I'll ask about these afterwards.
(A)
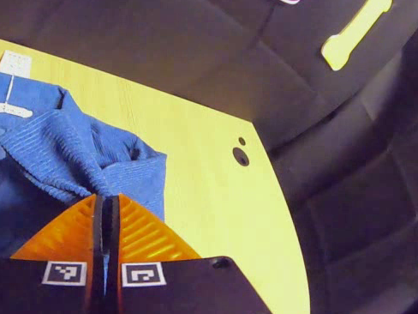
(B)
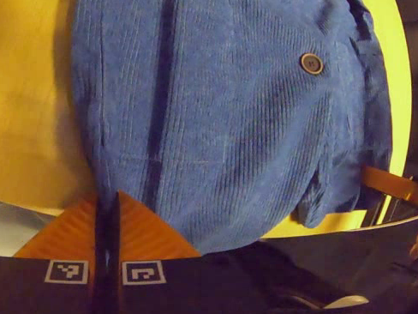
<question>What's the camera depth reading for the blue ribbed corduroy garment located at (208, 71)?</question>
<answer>16.4 cm</answer>
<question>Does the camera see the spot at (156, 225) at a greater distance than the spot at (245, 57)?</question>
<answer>no</answer>
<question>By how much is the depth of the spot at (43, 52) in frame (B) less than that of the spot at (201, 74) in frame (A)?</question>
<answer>38.9 cm</answer>
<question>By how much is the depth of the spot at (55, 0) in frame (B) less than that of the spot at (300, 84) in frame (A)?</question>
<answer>47.8 cm</answer>
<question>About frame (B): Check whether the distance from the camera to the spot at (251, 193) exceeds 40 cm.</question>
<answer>no</answer>
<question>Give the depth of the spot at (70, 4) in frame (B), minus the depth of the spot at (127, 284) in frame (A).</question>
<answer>5.2 cm</answer>
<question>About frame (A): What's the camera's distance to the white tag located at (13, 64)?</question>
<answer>30.3 cm</answer>
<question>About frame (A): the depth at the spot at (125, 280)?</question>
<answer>7.3 cm</answer>
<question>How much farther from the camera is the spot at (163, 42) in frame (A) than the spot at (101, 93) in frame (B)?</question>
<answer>28.3 cm</answer>
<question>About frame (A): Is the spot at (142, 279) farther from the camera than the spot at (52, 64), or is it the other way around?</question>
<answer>the spot at (52, 64)</answer>
